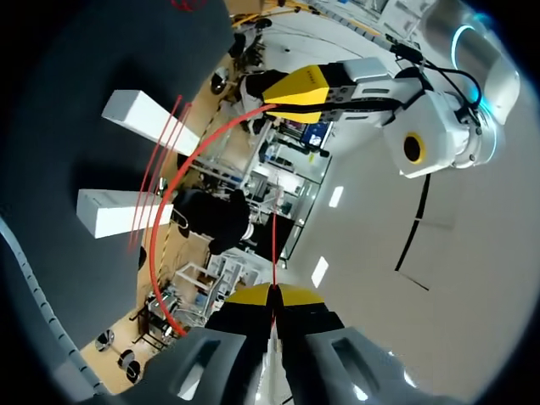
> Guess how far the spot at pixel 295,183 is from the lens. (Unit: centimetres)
The depth is 589.7 centimetres.
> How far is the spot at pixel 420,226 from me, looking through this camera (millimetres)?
I'd estimate 1371 millimetres.
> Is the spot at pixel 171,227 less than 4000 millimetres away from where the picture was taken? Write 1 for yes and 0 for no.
1
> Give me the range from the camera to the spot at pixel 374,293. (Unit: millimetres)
1650 millimetres or so.
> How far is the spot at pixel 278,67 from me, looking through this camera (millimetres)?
Roughly 2472 millimetres from the viewpoint.
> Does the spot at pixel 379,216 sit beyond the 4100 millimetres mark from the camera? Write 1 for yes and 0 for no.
0
